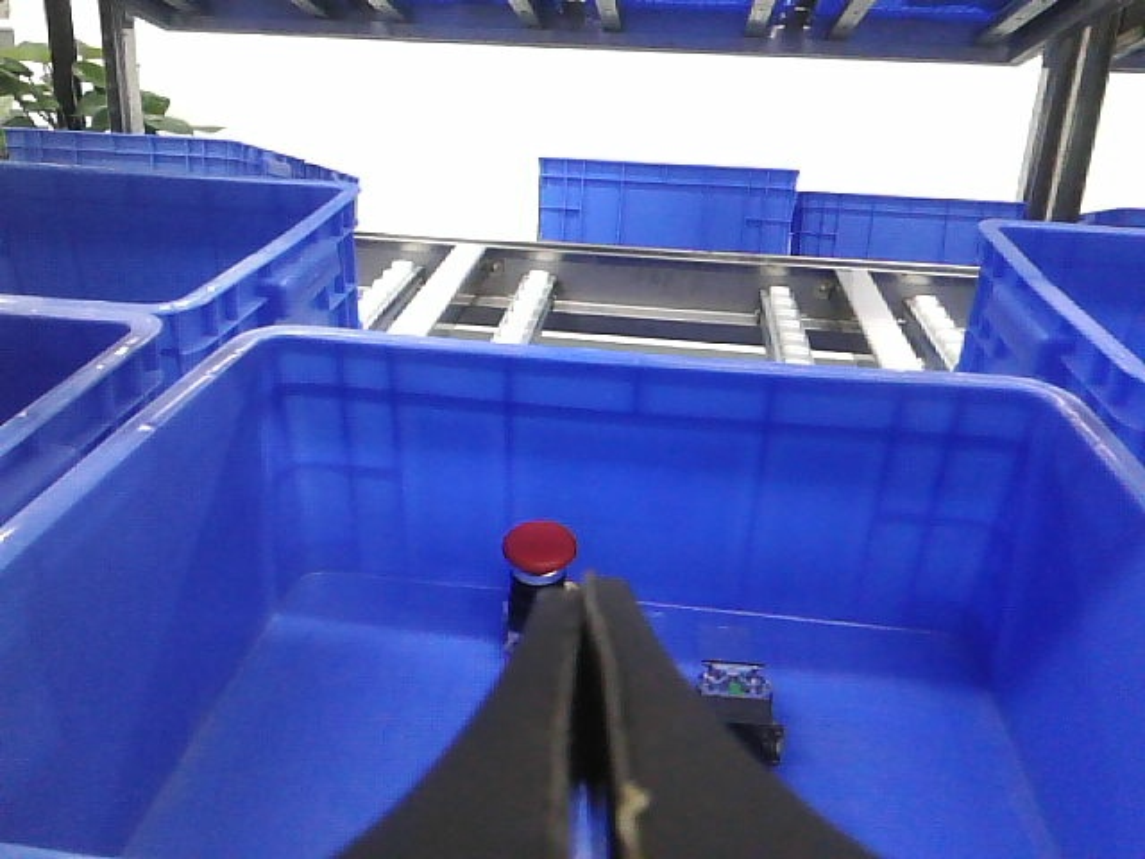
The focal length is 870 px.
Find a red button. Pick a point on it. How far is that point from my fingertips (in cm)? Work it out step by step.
Where the fingertips would meet: pixel (584, 649), depth ≈ 11.7 cm
Red button: pixel (539, 546), depth ≈ 44.1 cm
Forward = object depth − fingertip depth = 44.1 − 11.7 = 32.4 cm
Right of the fingertips ≈ -2.1 cm
Down from the fingertips ≈ 3.7 cm
Total distance = √(forward² + right² + down²) = √(32.4² + (-2.1)² + 3.7²) = 32.7 cm
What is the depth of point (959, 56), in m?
1.410
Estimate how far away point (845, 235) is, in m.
1.487
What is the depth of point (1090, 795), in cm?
35.8
